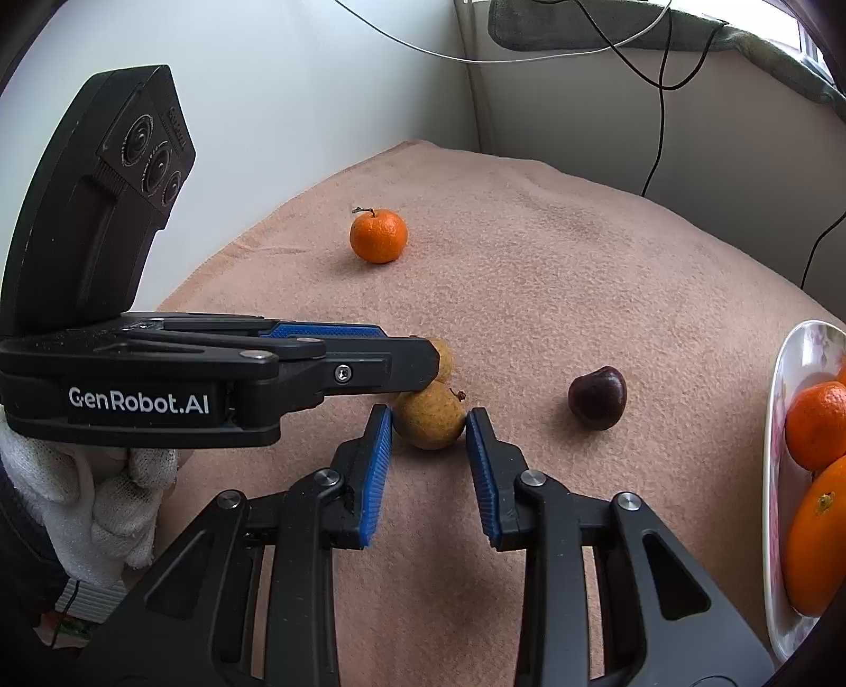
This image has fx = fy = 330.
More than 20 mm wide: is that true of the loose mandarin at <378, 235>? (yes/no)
Yes
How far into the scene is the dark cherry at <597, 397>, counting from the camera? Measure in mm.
106 mm
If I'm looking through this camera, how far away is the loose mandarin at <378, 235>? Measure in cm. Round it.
19 cm
